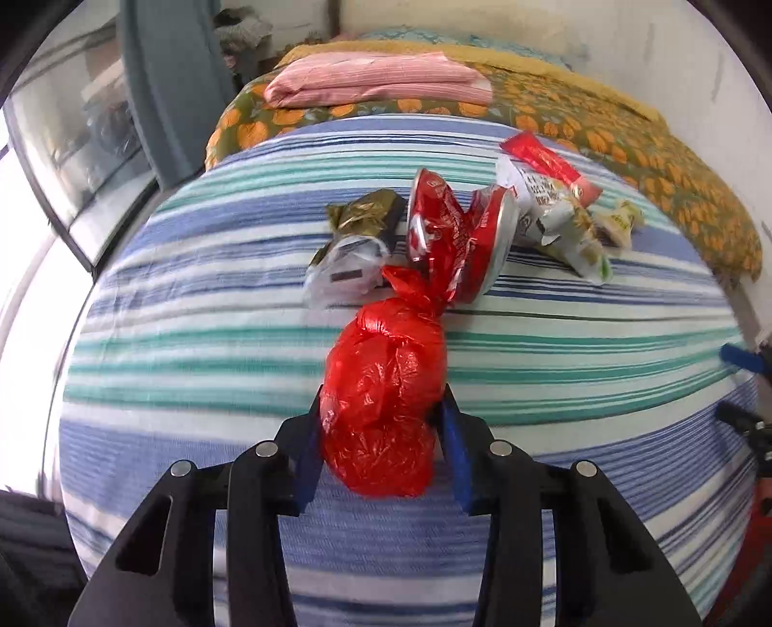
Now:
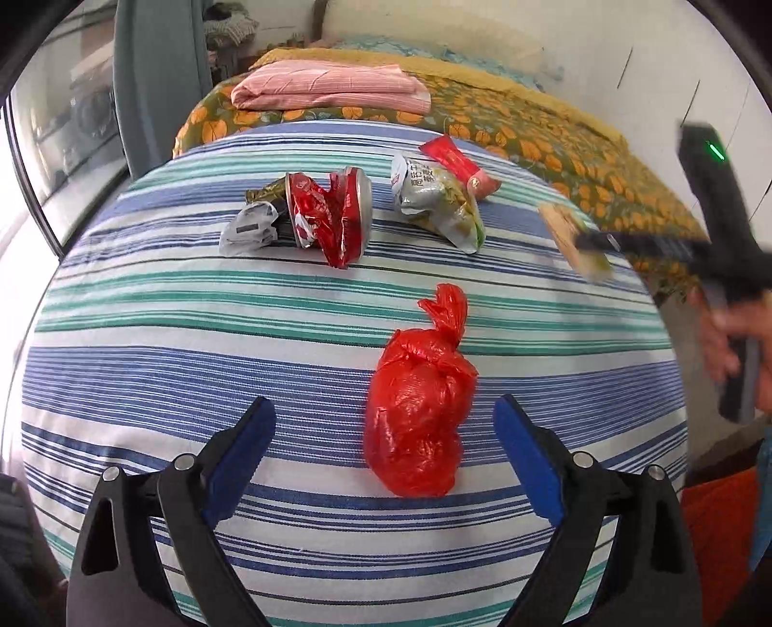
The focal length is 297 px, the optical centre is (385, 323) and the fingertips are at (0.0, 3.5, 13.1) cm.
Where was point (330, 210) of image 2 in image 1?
[463, 235]
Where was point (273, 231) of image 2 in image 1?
[379, 276]
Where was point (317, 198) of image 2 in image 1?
[452, 221]
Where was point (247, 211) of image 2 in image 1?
[344, 250]
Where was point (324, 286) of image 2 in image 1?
[455, 346]
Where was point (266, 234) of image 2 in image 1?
[371, 282]
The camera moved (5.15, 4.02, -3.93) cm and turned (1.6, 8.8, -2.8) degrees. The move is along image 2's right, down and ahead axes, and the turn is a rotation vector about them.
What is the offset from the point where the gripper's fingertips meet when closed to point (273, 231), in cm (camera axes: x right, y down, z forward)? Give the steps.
Same point in image 1: (379, 276)
Lens distortion: too large to triangulate
Depth by eye ~ 18.5 cm
Right of the camera ~ -7.6 cm
Down from the camera ~ -6.3 cm
Offset = (right, down, depth) - fingertips = (-7.6, -6.3, 18.5) - (0.0, 3.5, 13.1) = (-7.6, -9.8, 5.4) cm
Between the fingers? no
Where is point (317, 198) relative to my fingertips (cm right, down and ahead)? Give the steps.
Same point in image 1: (452, 221)
Lens distortion: too large to triangulate
Depth by eye ~ 16.4 cm
Right of the camera ~ -4.0 cm
Down from the camera ~ -7.5 cm
Offset = (right, down, depth) - fingertips = (-4.0, -7.5, 16.4) - (0.0, 3.5, 13.1) = (-4.0, -11.0, 3.3) cm
Between the fingers? no
